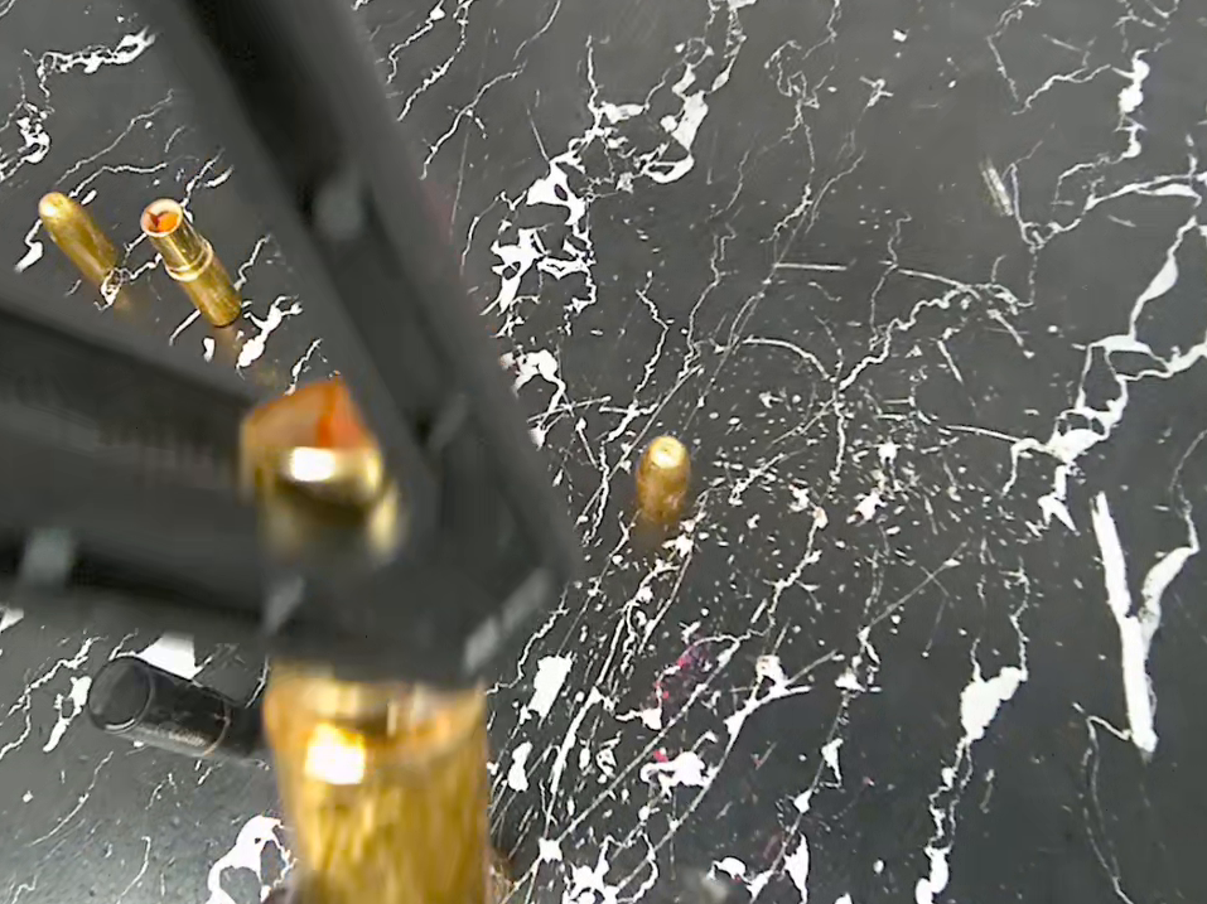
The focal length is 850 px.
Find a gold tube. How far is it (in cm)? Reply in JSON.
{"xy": [188, 255], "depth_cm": 33.2}
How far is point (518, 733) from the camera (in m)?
0.289
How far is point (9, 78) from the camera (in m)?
0.447
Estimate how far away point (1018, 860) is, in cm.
25.7
